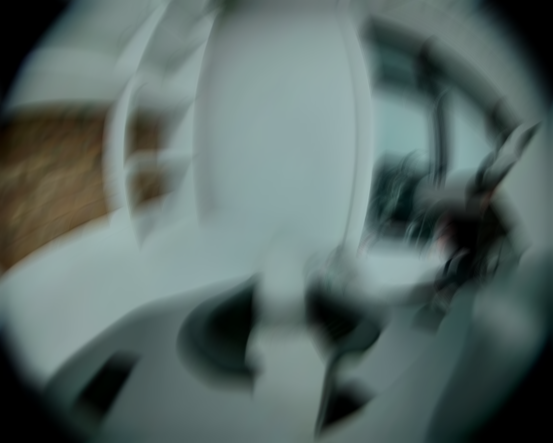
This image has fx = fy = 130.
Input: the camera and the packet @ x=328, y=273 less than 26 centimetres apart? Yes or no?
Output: No
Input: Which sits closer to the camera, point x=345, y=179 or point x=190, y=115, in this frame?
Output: Point x=190, y=115
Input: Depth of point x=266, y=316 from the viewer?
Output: 9.5 centimetres
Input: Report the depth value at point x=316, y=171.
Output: 67.3 centimetres
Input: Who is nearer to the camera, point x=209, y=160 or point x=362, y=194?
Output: Point x=362, y=194
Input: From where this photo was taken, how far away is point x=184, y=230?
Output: 41.4 centimetres
